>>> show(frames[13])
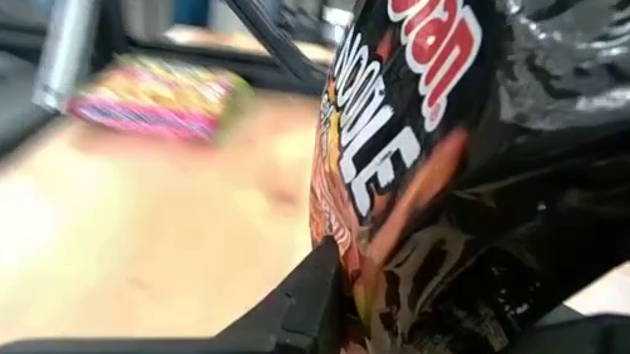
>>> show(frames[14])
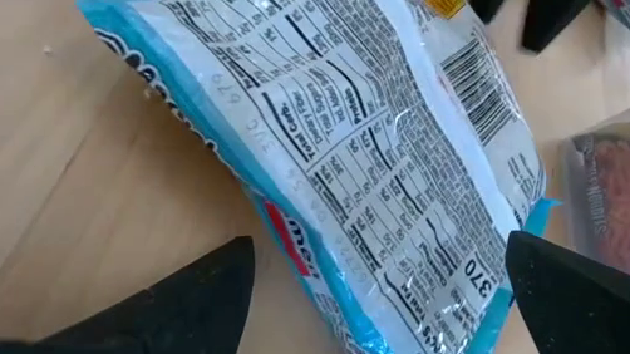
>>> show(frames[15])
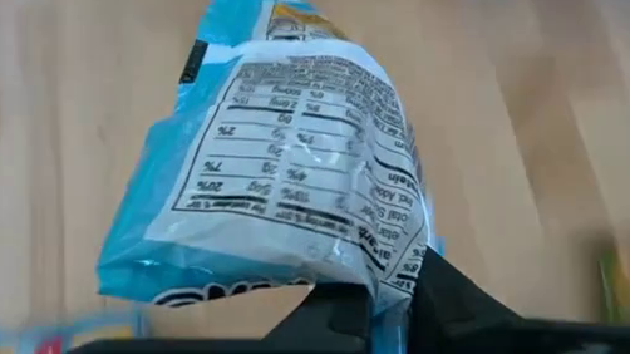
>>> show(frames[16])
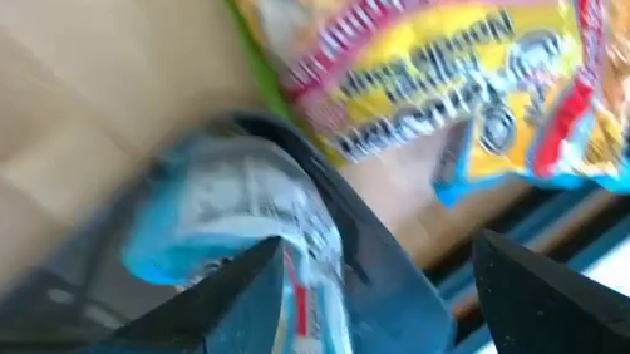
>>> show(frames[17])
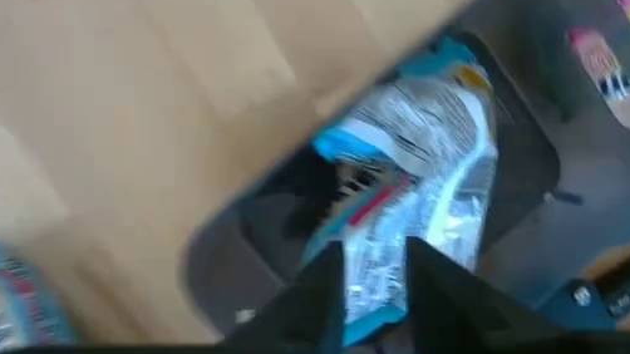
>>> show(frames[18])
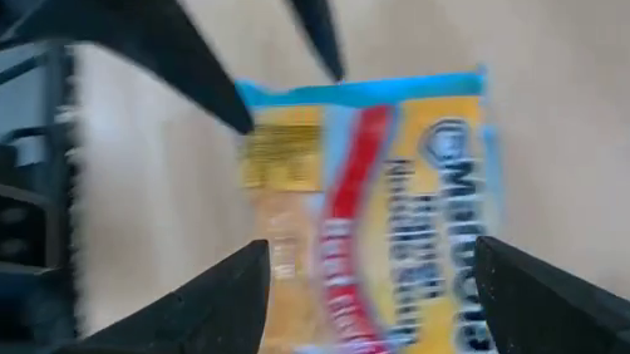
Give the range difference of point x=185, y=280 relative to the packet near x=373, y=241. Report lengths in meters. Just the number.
0.058

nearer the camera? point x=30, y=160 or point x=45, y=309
point x=45, y=309

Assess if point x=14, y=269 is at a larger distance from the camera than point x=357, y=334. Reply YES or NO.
YES

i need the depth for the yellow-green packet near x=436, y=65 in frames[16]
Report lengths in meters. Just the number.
0.158

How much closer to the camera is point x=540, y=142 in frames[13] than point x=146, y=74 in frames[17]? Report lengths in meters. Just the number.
0.174

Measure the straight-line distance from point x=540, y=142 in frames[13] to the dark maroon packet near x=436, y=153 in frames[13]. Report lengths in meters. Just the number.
0.017

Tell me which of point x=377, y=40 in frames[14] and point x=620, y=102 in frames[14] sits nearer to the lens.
point x=377, y=40 in frames[14]

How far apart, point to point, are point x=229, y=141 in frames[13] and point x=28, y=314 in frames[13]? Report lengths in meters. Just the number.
0.214

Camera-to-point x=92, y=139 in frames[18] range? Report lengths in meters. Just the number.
0.269

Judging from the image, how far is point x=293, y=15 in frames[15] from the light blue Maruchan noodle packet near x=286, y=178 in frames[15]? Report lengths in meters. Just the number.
0.053

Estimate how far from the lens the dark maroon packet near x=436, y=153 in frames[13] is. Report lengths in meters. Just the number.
0.059

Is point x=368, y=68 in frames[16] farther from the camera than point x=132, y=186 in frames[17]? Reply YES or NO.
NO

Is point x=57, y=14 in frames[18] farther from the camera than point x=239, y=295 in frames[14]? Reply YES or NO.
YES

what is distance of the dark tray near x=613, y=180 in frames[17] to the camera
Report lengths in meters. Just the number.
0.242

